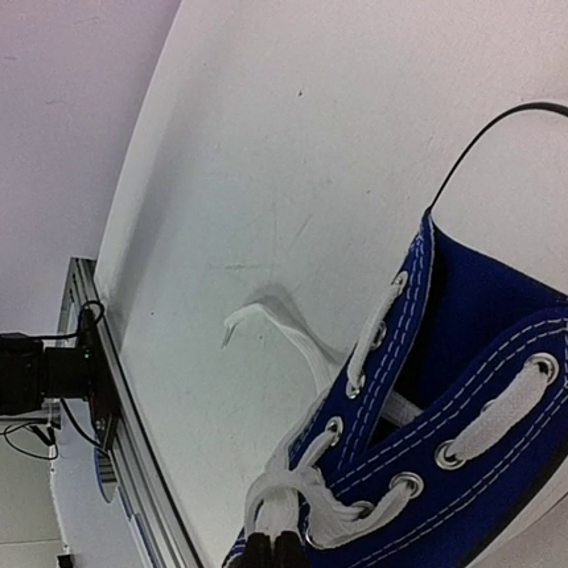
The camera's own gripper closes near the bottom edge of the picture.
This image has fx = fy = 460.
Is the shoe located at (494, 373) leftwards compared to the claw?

No

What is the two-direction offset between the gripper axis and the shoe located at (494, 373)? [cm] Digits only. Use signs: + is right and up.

(5.4, 2.7)

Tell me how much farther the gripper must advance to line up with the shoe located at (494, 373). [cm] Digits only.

2.9

